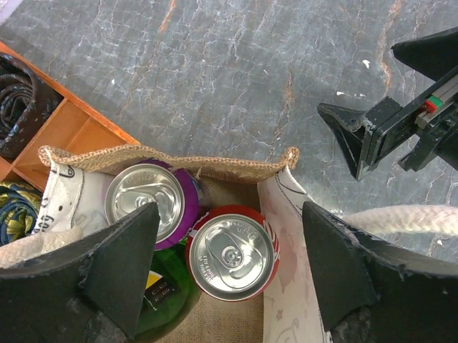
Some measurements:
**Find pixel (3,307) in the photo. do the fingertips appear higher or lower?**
The fingertips are higher in the photo.

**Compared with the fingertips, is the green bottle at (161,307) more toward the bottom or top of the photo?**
The green bottle at (161,307) is nearer the bottom of the photo than the fingertips.

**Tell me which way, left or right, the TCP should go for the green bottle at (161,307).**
Should be left.

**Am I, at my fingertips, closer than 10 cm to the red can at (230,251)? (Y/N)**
Y.

